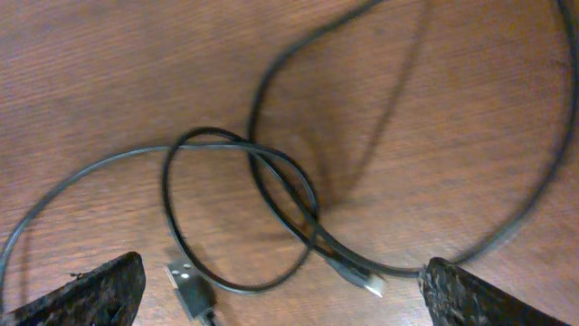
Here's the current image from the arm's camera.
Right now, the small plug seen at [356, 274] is 0.060 metres from the gripper tips.
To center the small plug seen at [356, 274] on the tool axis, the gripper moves 0.033 metres to the right and 0.036 metres down.
